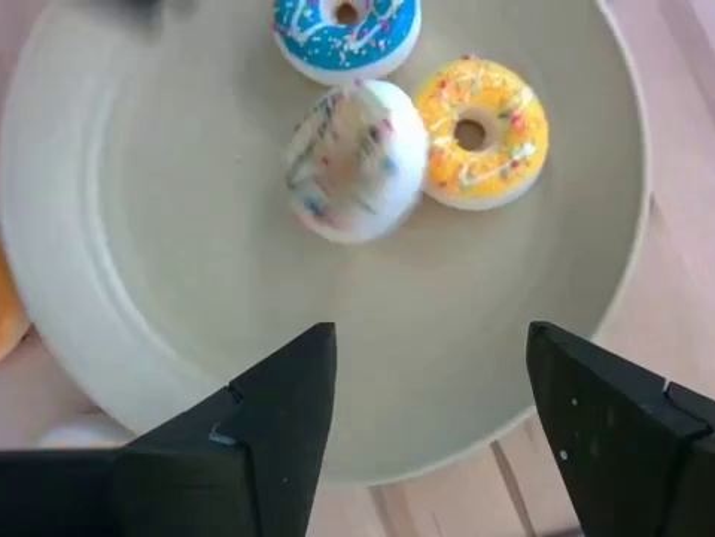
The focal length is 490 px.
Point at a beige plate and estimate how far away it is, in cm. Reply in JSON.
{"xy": [118, 269], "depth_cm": 15.9}
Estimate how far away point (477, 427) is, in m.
0.142
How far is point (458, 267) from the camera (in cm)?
16.5
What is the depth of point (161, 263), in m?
0.164
